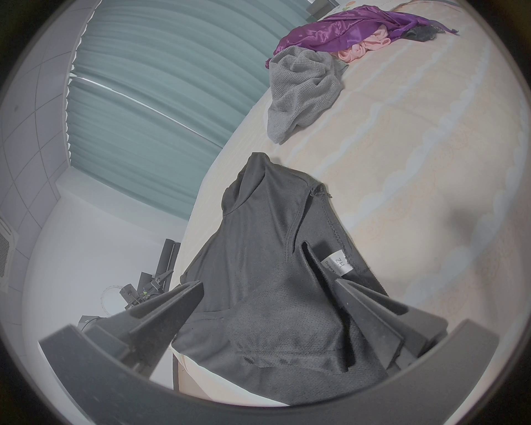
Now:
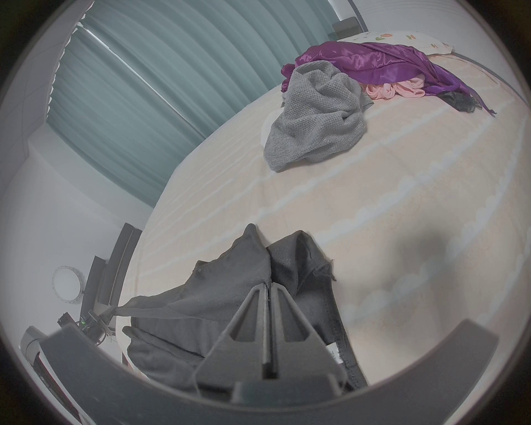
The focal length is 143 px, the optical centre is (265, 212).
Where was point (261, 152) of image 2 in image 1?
[266, 134]
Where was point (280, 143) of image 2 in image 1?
[276, 120]
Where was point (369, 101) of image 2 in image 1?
[344, 65]
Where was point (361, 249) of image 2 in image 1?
[347, 168]
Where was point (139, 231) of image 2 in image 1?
[180, 243]
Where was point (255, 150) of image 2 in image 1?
[263, 137]
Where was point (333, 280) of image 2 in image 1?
[330, 197]
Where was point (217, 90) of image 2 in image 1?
[223, 101]
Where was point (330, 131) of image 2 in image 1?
[308, 96]
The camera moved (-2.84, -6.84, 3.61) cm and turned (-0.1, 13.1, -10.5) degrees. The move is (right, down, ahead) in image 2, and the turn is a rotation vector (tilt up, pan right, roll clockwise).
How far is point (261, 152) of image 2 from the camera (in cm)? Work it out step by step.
Same point in image 1: (266, 134)
Lens distortion: too large to triangulate
Depth by eye ≈ 32.2 cm
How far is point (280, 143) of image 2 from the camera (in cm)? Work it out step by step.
Same point in image 1: (276, 120)
Lens distortion: too large to triangulate
Depth by eye ≈ 22.5 cm
